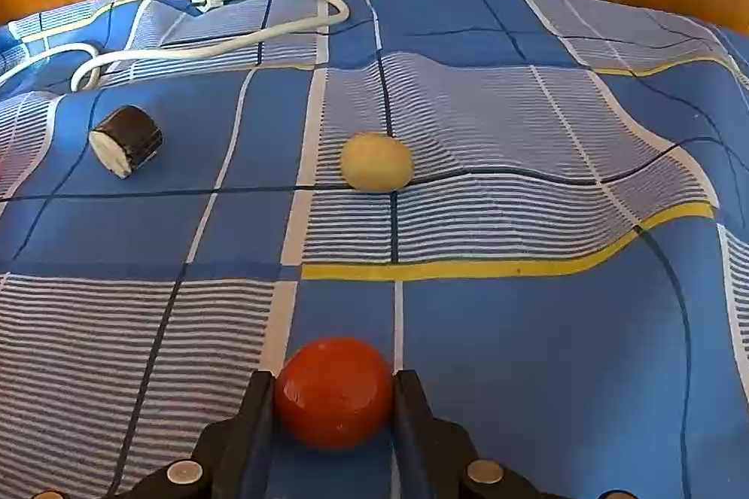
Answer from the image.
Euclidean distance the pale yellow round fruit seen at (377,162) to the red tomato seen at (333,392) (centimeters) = 10.0
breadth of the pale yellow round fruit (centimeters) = 2.9
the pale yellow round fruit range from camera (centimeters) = 17.6
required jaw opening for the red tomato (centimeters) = 2.8
